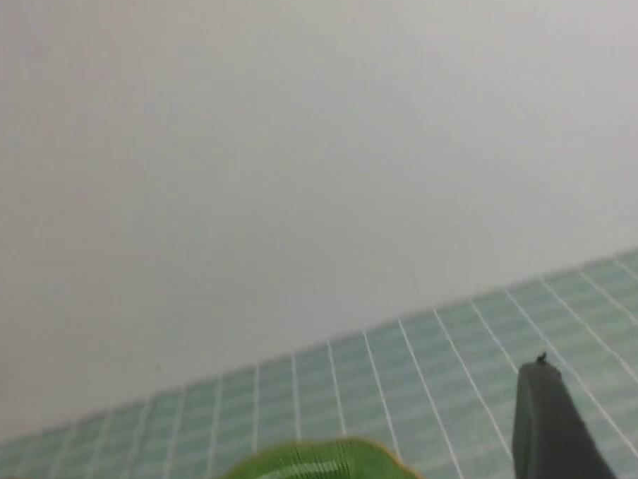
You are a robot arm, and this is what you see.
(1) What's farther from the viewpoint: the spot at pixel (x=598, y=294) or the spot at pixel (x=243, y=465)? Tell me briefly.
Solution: The spot at pixel (x=598, y=294) is the more distant one.
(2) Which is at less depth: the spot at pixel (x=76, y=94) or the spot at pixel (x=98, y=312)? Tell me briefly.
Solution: The nearer one is the spot at pixel (x=76, y=94).
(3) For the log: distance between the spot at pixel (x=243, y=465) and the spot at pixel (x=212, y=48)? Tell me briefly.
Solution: ~40cm
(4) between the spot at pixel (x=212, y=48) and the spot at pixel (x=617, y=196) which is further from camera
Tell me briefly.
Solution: It would be the spot at pixel (x=617, y=196).
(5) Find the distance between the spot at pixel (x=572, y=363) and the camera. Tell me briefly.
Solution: It's about 64cm away.
